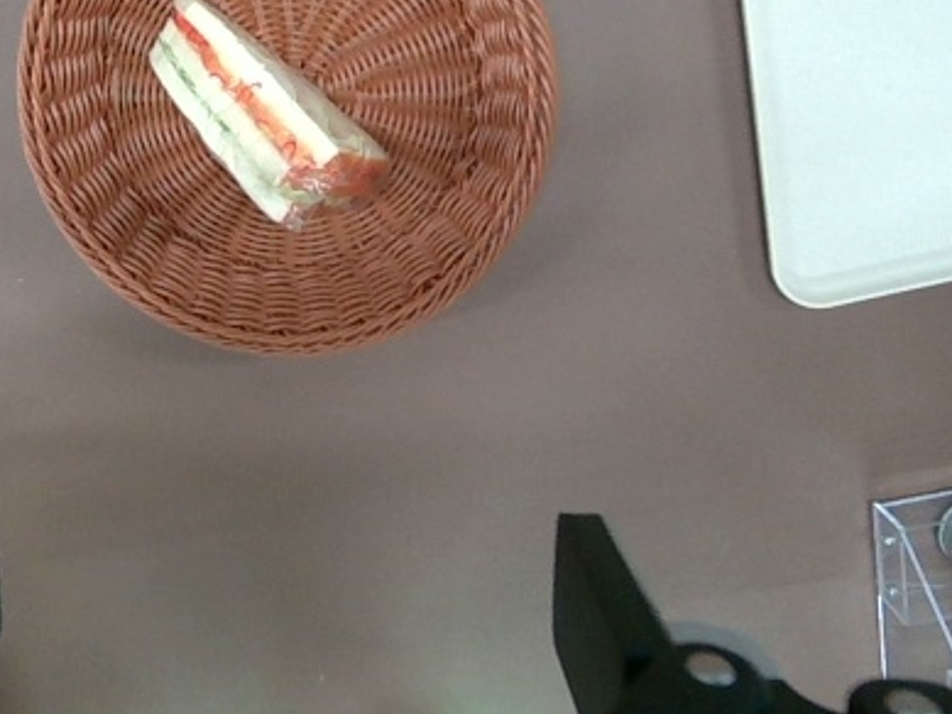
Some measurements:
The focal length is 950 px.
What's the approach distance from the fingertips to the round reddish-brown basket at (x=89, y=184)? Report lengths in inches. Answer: 15.3 in
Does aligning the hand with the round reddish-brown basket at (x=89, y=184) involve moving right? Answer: No
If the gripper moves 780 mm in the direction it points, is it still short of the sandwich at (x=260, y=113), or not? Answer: No
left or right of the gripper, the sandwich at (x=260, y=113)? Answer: Left
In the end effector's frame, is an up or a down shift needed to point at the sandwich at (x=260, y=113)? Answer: Up
